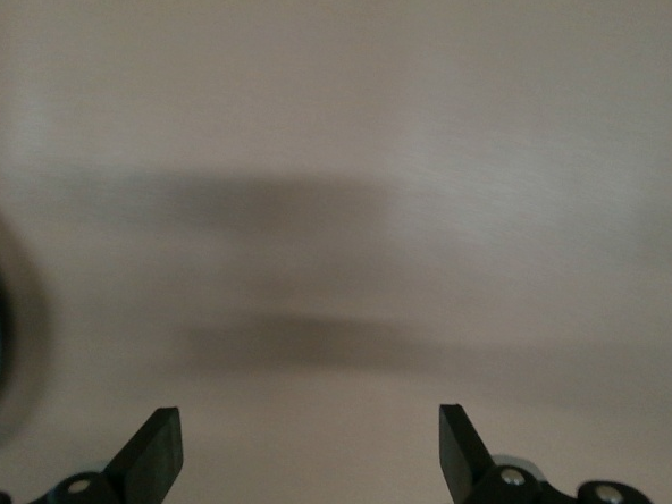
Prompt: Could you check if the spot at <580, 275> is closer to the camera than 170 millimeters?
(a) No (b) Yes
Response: a

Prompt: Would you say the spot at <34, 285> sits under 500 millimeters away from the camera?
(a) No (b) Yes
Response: b

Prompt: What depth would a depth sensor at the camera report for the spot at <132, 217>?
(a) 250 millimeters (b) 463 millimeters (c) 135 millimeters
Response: a

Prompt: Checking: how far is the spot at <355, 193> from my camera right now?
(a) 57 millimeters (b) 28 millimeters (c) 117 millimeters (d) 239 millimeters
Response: d

